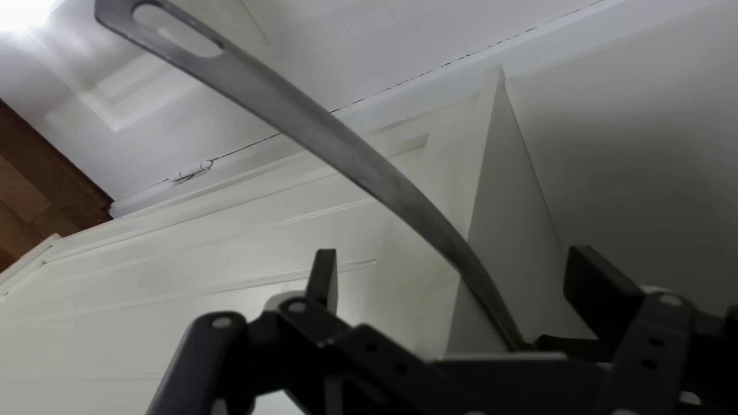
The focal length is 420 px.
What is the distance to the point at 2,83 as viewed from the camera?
70.7 centimetres

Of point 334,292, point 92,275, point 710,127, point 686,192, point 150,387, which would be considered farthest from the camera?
point 92,275

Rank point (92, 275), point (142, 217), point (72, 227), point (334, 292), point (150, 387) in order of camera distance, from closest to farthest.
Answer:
point (334, 292), point (150, 387), point (92, 275), point (142, 217), point (72, 227)

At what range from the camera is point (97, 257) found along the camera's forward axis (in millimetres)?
501

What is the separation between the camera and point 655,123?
0.304m

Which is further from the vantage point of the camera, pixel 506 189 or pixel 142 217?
pixel 142 217

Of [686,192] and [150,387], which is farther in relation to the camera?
[686,192]

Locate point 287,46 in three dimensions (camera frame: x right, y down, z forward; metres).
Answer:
(-0.104, -0.203, 0.522)

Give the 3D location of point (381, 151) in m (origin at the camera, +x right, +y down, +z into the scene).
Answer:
(0.007, -0.044, 0.316)

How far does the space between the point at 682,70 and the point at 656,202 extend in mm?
109

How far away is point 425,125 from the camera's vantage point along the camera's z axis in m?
0.312

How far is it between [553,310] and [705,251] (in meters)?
0.167

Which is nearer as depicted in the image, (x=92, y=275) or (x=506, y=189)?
(x=506, y=189)

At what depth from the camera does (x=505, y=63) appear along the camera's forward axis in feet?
1.529

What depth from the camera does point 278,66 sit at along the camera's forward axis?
1.782 ft

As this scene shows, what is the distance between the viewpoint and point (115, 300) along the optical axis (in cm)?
35.8

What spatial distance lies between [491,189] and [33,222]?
0.878 m

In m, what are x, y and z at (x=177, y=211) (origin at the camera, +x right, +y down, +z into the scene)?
(-0.218, 0.002, 0.475)

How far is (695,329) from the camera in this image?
0.108 m

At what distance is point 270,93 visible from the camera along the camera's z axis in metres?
0.117

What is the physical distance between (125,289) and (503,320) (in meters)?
0.331

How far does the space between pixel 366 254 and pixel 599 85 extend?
21.3cm

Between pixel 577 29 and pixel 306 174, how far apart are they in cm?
31.2
